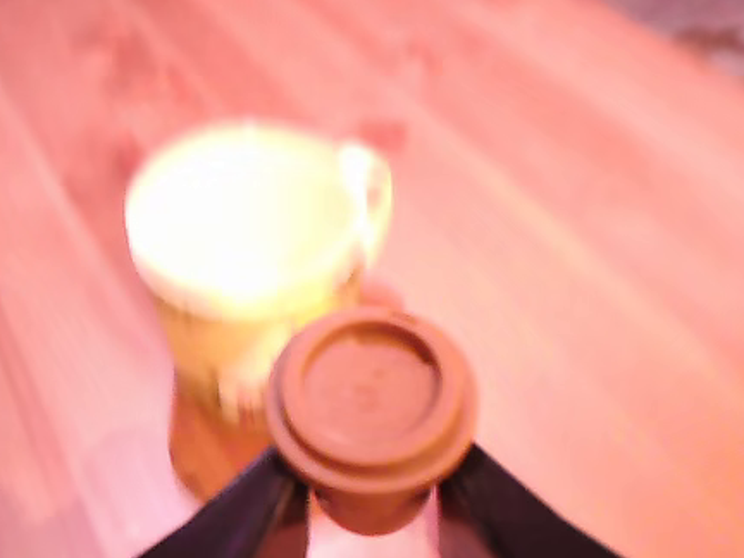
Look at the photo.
1. Is the brown coffee capsule's width under 2 inches? (Y/N)
Y.
2. Checking: how far is the brown coffee capsule from my camera right now? Measure in inches. Round it. Spell it out.
Four inches.
